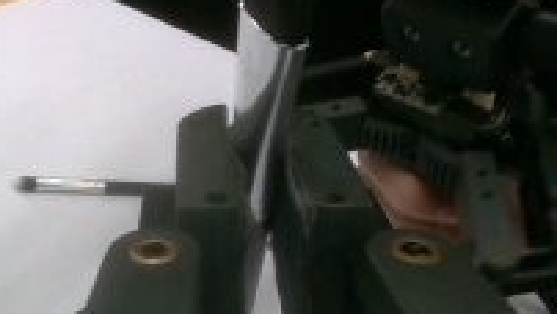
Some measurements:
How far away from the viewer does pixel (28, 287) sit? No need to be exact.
0.28 m
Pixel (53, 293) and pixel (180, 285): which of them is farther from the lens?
pixel (53, 293)
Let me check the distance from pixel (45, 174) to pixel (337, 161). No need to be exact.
0.30 m
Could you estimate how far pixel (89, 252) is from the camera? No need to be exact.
0.31 m
